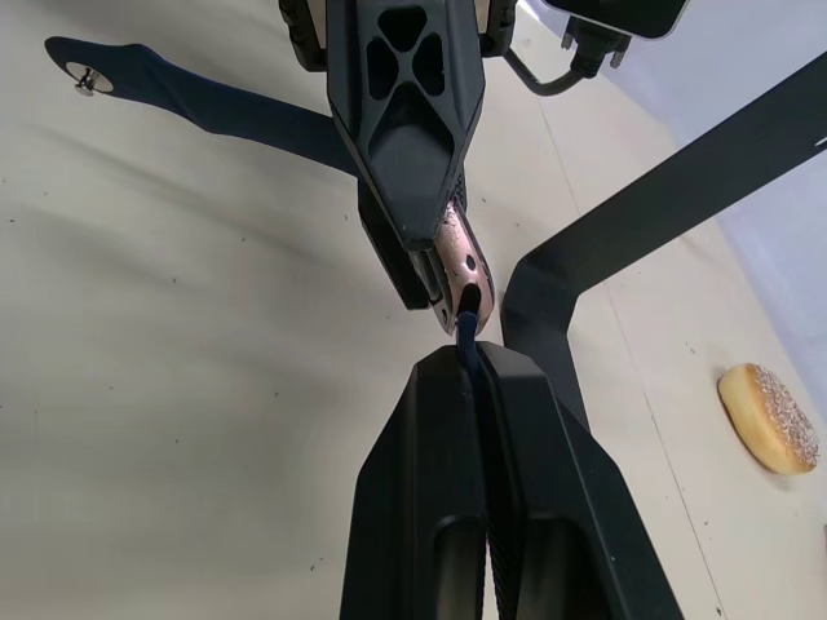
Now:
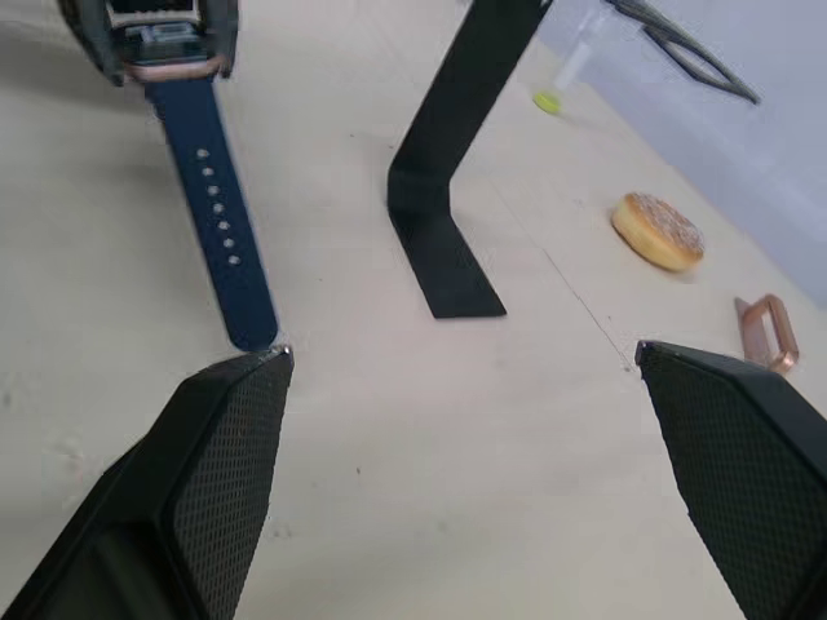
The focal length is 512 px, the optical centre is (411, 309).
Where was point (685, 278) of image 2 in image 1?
[781, 483]
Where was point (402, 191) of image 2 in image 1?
[525, 288]
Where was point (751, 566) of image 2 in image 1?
on the gripper
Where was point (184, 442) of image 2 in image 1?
on the gripper
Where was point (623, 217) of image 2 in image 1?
[737, 389]
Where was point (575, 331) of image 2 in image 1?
[670, 535]
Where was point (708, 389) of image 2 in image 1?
on the gripper
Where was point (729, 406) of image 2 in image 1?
on the gripper
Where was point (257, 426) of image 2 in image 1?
on the gripper
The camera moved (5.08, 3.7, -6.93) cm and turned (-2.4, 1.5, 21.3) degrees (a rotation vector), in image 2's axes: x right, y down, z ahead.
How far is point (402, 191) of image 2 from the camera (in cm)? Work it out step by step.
In image 1: (525, 288)
Lens distortion: small
With the camera's turn undone = (525, 288) rotated by (2.4, -1.5, -21.3) degrees = (492, 230)
Parallax in x = 492 - 402 = 90 px
Pixels from centre = 492 - 411 = 81 px
Depth = (focal length · move right - pixels from centre · move ahead) / parallax = (512 · 5.08 - 81 · (-6.93)) / 90 = (2600.96 - (-561.33)) / 90 = 3162.29 / 90 = 35.1 cm
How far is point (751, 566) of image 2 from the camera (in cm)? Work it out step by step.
In image 1: it moves with the camera, so can't triangulate
Depth by eye ≈ 6.8 cm
